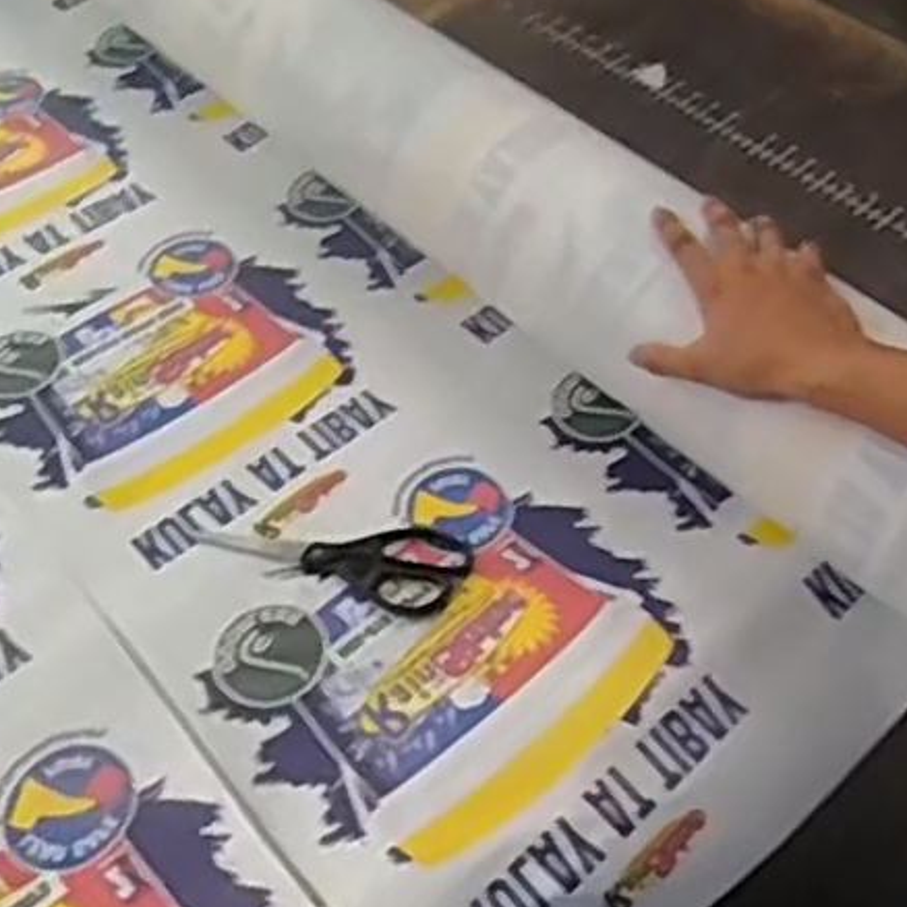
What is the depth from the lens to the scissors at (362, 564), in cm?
83.9
